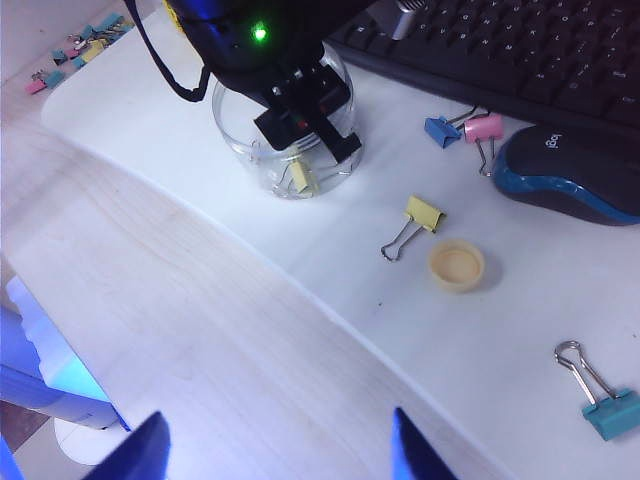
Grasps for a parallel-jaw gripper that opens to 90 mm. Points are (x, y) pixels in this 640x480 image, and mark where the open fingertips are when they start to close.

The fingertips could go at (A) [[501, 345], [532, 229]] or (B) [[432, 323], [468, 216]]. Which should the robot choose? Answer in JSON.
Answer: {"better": "B", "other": "misses"}

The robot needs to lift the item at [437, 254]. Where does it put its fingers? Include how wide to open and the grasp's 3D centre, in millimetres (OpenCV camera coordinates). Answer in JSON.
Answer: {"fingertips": [[411, 268], [502, 267]], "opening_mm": 55, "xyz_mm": [82, 19, 288]}

